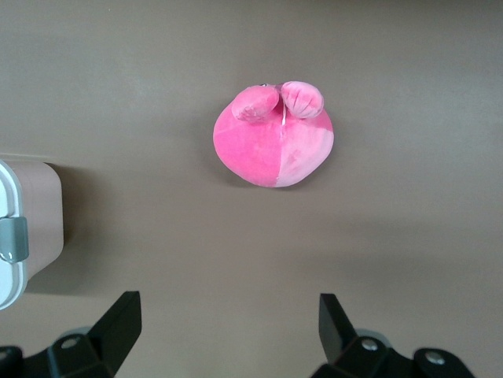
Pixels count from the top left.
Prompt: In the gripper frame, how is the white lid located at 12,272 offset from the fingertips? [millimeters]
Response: 334 mm to the left, 89 mm down, 265 mm forward

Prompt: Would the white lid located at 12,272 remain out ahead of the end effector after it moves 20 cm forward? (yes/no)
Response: yes

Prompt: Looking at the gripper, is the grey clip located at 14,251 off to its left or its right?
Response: left

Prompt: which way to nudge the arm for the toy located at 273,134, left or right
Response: right

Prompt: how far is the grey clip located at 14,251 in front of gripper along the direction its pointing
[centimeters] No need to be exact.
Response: approx. 26 cm

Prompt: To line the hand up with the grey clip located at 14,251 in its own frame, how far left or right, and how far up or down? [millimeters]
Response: 324 mm to the left, 57 mm down

